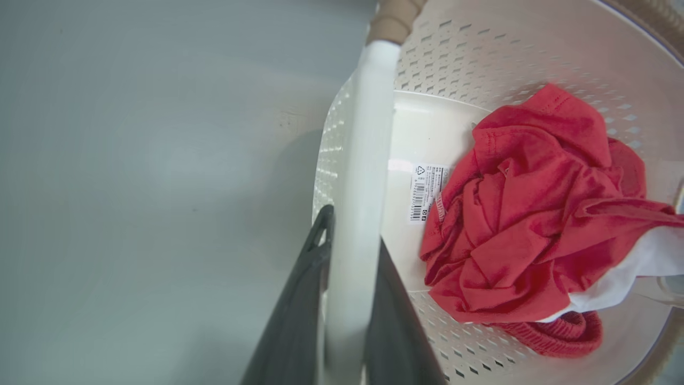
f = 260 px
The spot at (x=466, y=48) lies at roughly 0.164 m from the camera.
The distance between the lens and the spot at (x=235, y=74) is 0.195 m.
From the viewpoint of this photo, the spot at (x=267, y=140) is 0.209 m away.
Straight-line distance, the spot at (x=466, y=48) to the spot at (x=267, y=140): 0.155 m.
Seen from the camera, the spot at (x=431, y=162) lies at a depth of 0.241 m.
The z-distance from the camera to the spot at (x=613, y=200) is 0.180 m.
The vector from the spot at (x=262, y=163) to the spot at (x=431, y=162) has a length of 0.150 m.
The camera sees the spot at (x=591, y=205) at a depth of 0.182 m.
